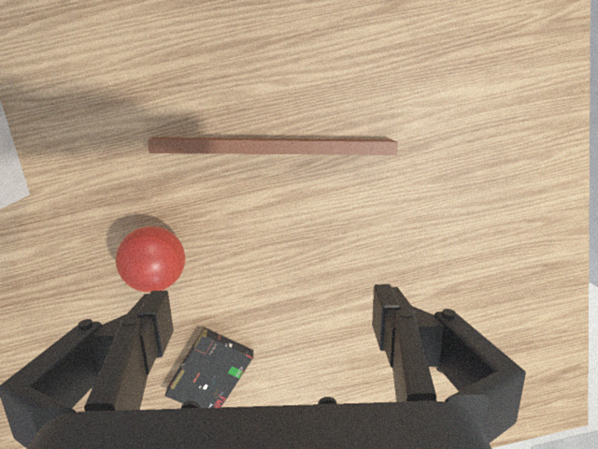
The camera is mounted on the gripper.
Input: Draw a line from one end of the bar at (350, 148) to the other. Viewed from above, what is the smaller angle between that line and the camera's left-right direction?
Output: 1 deg
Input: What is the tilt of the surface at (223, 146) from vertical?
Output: 90 deg
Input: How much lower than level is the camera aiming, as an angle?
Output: 71 deg
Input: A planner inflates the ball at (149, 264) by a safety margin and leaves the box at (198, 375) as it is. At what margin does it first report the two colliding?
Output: 2.5 in
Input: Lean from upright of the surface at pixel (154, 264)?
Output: 67 deg
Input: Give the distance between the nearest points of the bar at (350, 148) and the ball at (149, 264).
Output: 2.4 in
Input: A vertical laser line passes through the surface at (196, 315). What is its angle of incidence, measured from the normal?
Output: 0 deg
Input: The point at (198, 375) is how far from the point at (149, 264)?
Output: 5.7 in
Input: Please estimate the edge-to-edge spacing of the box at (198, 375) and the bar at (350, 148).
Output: 6.8 in
